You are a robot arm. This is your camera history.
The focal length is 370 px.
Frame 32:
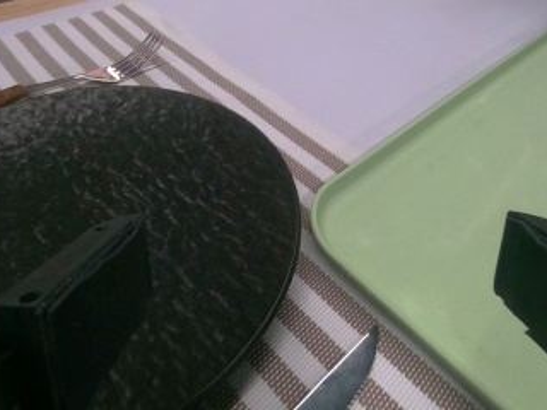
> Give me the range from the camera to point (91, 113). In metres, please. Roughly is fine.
0.23
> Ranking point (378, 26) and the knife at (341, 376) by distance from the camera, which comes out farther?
point (378, 26)
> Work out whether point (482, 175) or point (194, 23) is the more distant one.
point (194, 23)
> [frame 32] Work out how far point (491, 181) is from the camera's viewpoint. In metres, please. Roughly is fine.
0.23
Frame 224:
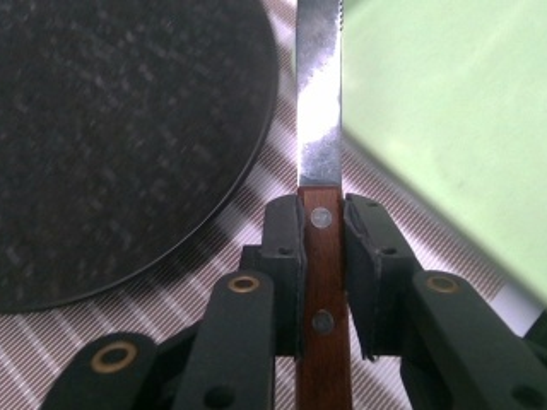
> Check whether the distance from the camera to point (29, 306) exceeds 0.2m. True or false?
False.
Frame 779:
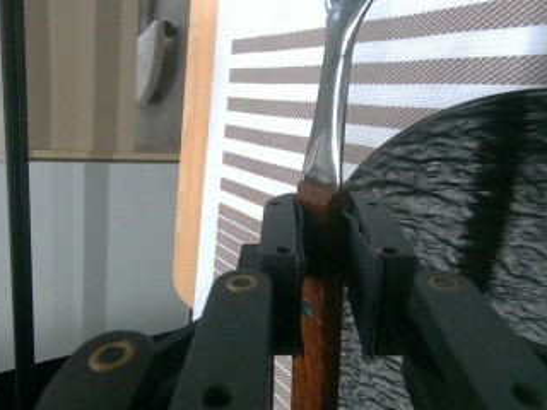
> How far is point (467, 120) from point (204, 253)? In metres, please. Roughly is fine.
0.27
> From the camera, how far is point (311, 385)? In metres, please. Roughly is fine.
0.10
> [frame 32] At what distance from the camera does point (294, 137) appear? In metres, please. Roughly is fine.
0.25
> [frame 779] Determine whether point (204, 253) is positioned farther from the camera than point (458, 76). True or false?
True.
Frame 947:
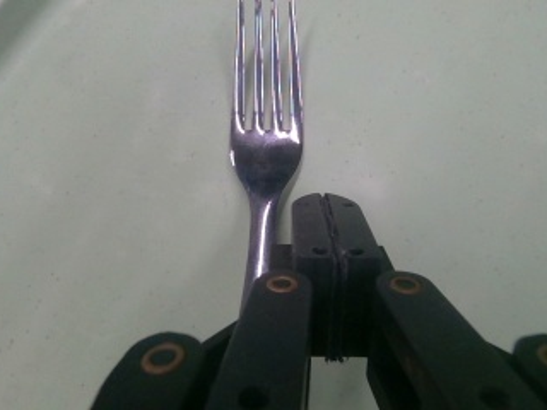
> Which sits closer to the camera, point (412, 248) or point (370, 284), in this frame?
point (370, 284)
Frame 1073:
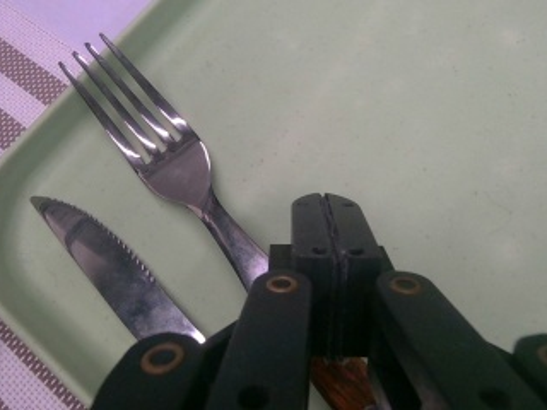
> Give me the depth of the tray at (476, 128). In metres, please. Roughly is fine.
0.12
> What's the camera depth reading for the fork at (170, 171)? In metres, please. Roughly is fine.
0.13
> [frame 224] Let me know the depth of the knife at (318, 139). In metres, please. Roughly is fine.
0.10
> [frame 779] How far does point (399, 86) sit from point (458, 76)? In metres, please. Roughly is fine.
0.03
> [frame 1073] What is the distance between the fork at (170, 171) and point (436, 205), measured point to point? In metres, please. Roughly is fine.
0.09
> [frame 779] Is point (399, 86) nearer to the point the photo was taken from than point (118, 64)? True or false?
True.
